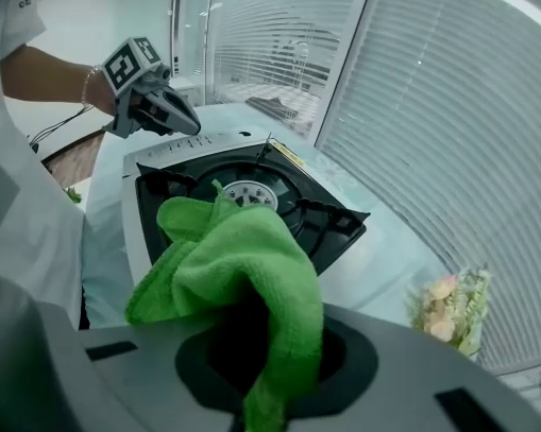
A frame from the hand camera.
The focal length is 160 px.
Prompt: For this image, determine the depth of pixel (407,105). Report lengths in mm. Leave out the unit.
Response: 244

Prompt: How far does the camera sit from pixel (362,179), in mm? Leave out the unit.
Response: 412

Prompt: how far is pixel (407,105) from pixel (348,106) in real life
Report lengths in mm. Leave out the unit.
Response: 159

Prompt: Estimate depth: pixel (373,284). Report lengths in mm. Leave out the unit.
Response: 216

